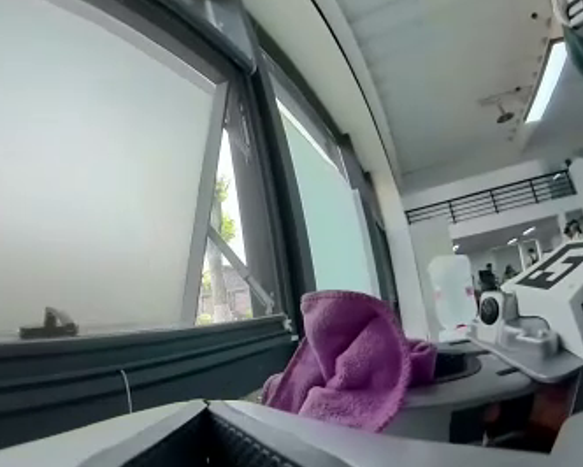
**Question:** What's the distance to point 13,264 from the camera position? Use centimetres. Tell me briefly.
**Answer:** Looks like 27.9 cm.

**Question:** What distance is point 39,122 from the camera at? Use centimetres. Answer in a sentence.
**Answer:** It's roughly 33.4 cm from the lens.

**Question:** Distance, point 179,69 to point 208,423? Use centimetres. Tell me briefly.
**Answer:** Around 83.0 cm, point to point.

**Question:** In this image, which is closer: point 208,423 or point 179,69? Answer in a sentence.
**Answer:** Point 208,423 is nearer.

